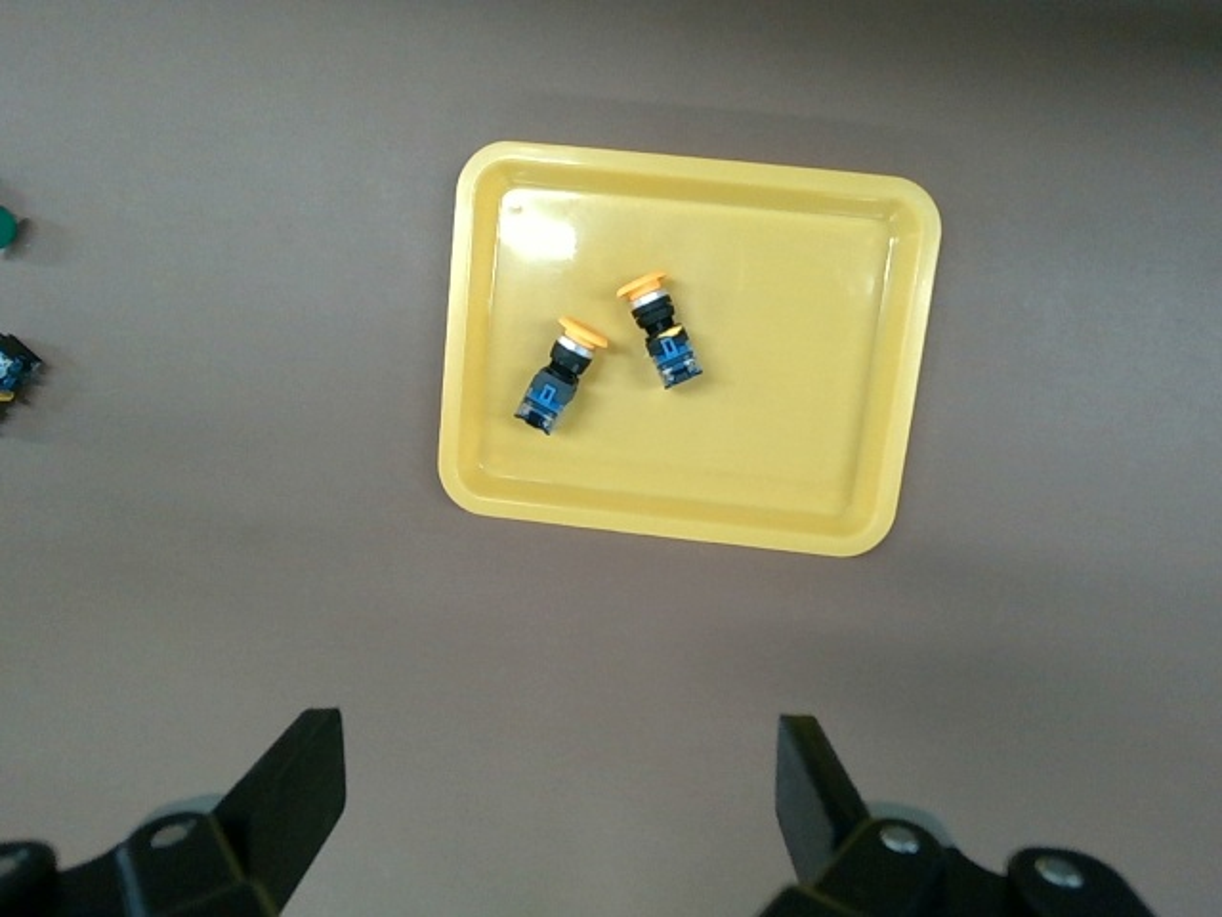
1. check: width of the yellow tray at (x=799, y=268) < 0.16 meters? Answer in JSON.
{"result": false}
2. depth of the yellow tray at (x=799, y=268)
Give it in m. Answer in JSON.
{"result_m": 0.534}
